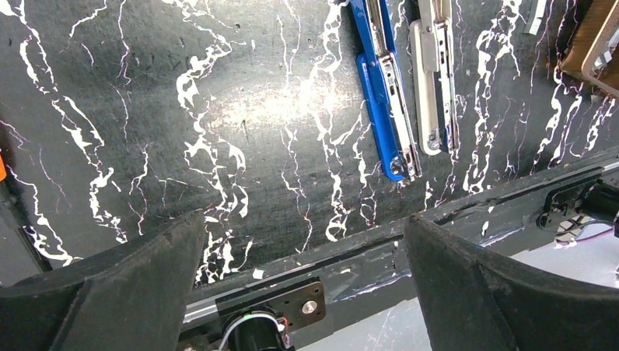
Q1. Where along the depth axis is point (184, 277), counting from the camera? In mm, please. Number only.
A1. 127

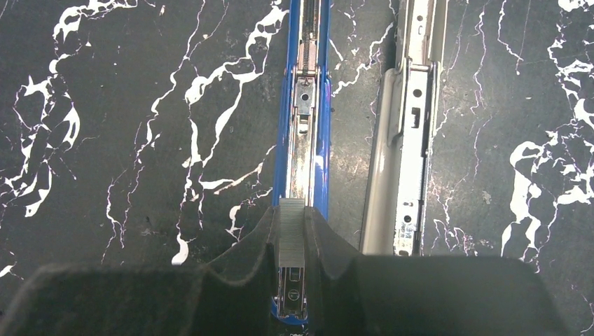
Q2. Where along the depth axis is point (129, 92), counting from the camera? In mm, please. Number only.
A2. 205

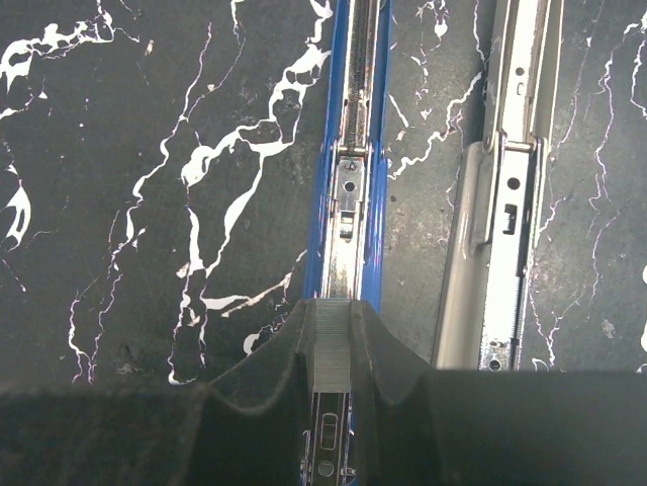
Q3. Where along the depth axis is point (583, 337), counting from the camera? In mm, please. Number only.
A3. 187

